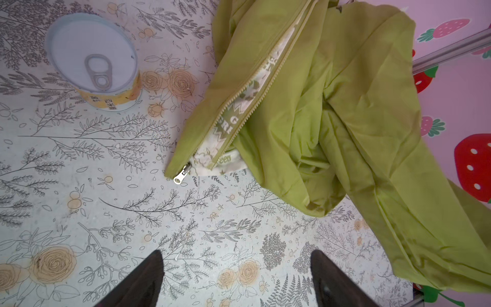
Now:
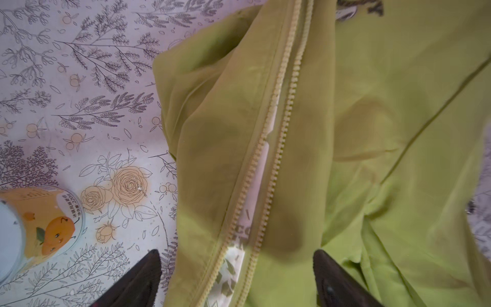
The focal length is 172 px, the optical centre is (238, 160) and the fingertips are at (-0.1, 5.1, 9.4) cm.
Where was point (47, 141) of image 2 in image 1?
[123, 23]
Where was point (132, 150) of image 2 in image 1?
[188, 60]
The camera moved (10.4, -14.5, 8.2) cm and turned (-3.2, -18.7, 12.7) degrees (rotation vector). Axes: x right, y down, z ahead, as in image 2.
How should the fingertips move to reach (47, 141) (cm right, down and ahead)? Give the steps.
Same point in image 1: (123, 23)
Lens distortion: small
Corrected for the turn = (123, 23) rotated by (3.2, 18.7, -12.7) degrees = (165, 51)
Disparity in x = 165 - 47 = 118 px
Pixels from centre = 165 - 238 = -73 px
Depth = (focal length * move right - pixels from centre * move ahead) / disparity = (172 * 10.4 - (-73) * 8.2) / 118 = (1788.8 - (-598.6)) / 118 = 2387.4 / 118 = 20.2 cm
Right of the camera = (x - centre x) * depth / focal length = (47 - 238) * 20.2 / 172 = -22.4 cm
Down from the camera = (y - centre y) * depth / focal length = (141 - 160) * 20.2 / 172 = -2.2 cm
From the fingertips = (right, down, depth) - fingertips = (-22.4, -2.2, 20.2) - (-0.1, 5.1, 9.4) = (-22.3, -7.3, 10.8) cm
Is that point where the fingertips would close? no
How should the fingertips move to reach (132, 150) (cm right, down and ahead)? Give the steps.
Same point in image 1: (188, 60)
Lens distortion: small
Corrected for the turn = (188, 60) rotated by (3.2, 18.7, -12.7) degrees = (223, 60)
Disparity in x = 223 - 132 = 91 px
Pixels from centre = 223 - 238 = -15 px
Depth = (focal length * move right - pixels from centre * move ahead) / disparity = (172 * 10.4 - (-15) * 8.2) / 91 = (1788.8 - (-123)) / 91 = 1911.8 / 91 = 21.0 cm
Right of the camera = (x - centre x) * depth / focal length = (132 - 238) * 21.0 / 172 = -12.9 cm
Down from the camera = (y - centre y) * depth / focal length = (150 - 160) * 21.0 / 172 = -1.2 cm
From the fingertips = (right, down, depth) - fingertips = (-12.9, -1.2, 21.0) - (-0.1, 5.1, 9.4) = (-12.8, -6.3, 11.6) cm
Is that point where the fingertips would close? no
